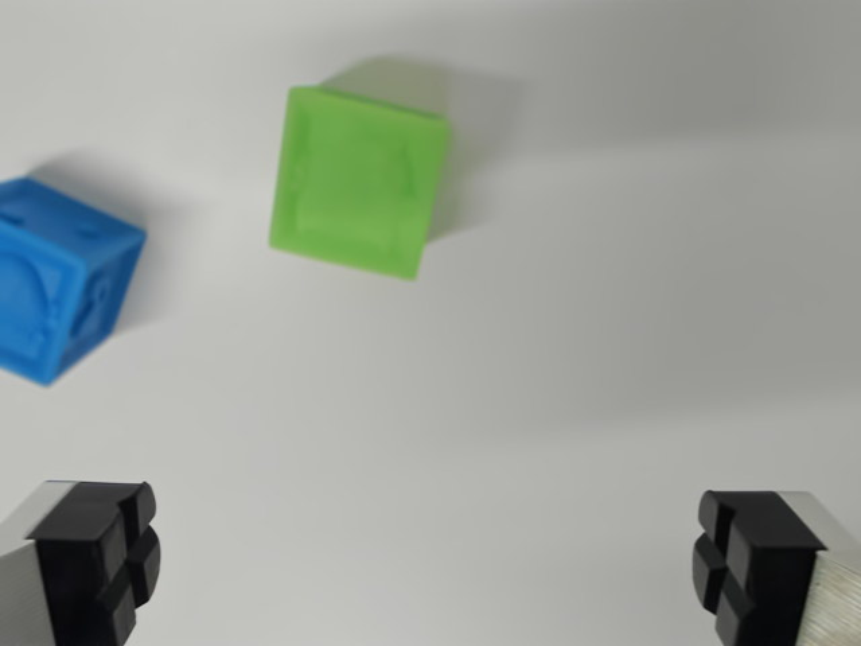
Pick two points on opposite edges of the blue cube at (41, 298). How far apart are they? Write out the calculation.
Physical size ≈ 7.2 cm
Opposite edges: (16, 371), (76, 201)
Size in the image = √((76 - 16)² + (371 - 201)²) = 180 px
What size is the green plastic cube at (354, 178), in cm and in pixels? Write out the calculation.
Physical size ≈ 5.5 cm
Opposite edges: (335, 261), (373, 101)
Size in the image = √((373 - 335)² + (261 - 101)²) = 164 px
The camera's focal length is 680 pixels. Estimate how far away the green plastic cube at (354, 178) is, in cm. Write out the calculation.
Distance = focal length · physical size / size in the image = 680 · 5.5 / 164 = 22.8 cm
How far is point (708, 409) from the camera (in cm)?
31.5
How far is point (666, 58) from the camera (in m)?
0.267
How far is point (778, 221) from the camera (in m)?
0.287
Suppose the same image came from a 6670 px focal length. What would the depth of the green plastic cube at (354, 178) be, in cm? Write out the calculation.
Distance = focal length · physical size / size in the image = 6670 · 5.5 / 164 = 223.7 cm
